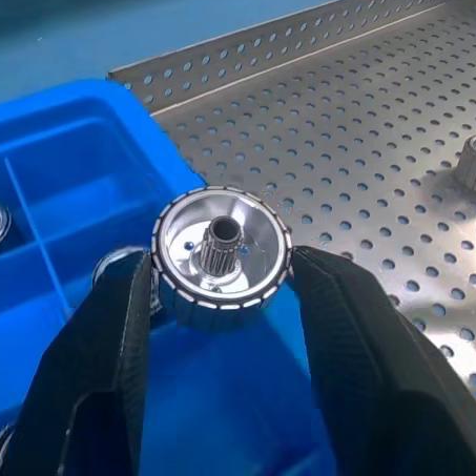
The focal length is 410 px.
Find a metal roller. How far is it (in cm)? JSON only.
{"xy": [220, 242], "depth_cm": 10.2}
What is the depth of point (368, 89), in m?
0.30
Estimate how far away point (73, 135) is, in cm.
20.2
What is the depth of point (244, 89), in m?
0.30
